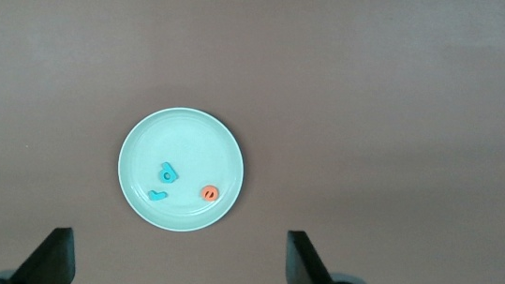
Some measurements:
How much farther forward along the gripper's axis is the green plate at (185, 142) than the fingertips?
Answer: approximately 42.2 cm
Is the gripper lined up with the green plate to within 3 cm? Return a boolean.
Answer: false
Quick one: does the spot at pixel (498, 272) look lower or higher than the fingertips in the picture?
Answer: lower
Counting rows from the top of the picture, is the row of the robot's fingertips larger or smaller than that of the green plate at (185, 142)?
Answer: larger
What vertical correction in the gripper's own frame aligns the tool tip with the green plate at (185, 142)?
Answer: down: 4.8 cm
